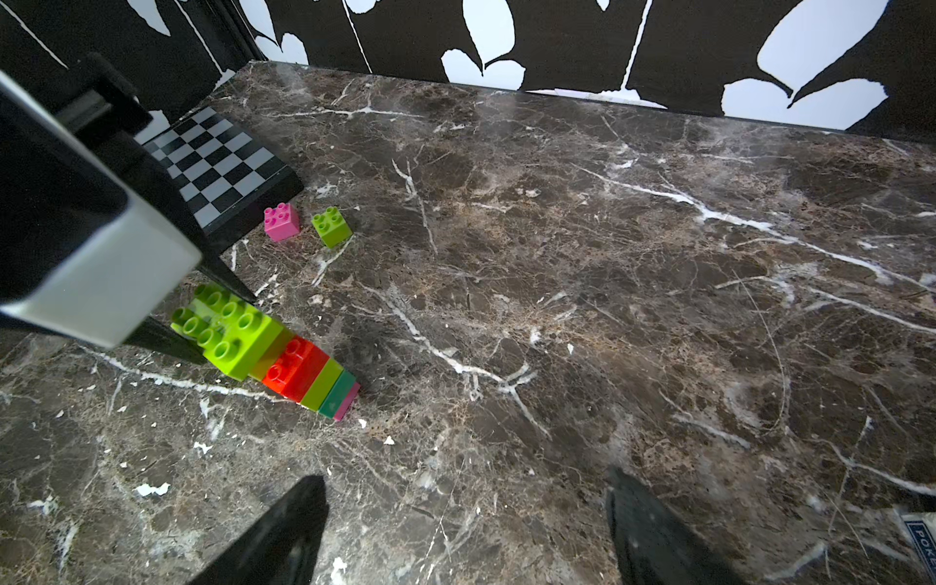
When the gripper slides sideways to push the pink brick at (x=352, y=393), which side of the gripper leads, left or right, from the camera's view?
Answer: left
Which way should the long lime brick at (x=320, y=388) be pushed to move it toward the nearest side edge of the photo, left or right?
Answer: left
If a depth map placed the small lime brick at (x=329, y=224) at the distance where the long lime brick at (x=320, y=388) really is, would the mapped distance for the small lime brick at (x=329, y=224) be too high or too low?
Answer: too low
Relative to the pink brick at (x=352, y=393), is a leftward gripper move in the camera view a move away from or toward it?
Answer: toward
